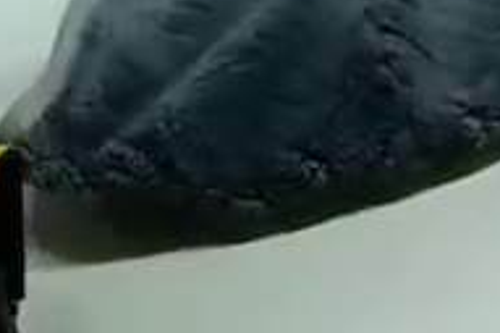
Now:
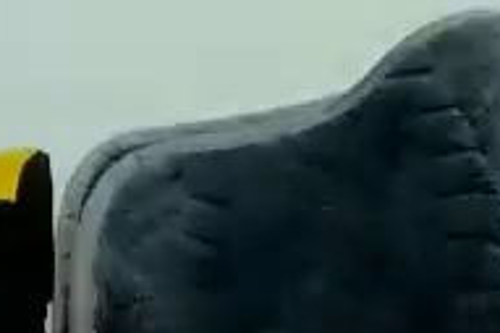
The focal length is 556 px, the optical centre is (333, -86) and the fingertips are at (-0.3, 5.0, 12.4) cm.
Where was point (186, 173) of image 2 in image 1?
out of view
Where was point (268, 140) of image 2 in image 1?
out of view
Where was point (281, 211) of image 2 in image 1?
out of view
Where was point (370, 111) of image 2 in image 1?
out of view
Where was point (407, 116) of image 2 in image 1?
out of view
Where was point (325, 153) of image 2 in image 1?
out of view
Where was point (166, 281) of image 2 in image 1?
[141, 27]
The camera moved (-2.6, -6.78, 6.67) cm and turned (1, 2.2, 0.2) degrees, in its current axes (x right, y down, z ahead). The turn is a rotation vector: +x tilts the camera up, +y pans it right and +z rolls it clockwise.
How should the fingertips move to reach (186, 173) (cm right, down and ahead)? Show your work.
In image 1: out of view, so can't triangulate
Depth ≈ 18.8 cm
Right of the camera ≈ -5.6 cm
Down from the camera ≈ 9.7 cm
From the fingertips = (right, down, depth) - fingertips = (-5.6, 9.7, 18.8) - (-0.3, 5.0, 12.4) = (-5.3, 4.7, 6.4) cm
Between the fingers? no
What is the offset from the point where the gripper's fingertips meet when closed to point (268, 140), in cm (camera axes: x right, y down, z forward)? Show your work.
In image 1: out of view, so can't triangulate
Depth ≈ 20.5 cm
Right of the camera ≈ -2.6 cm
Down from the camera ≈ 8.8 cm
From the fingertips = (right, down, depth) - fingertips = (-2.6, 8.8, 20.5) - (-0.3, 5.0, 12.4) = (-2.3, 3.8, 8.1) cm
Between the fingers? no
